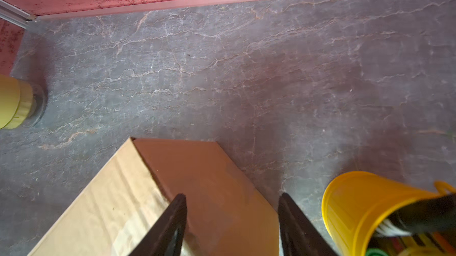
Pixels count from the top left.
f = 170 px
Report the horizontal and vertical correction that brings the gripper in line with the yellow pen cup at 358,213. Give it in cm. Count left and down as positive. (-10.1, 4.1)
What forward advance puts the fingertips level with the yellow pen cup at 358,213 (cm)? 2.2
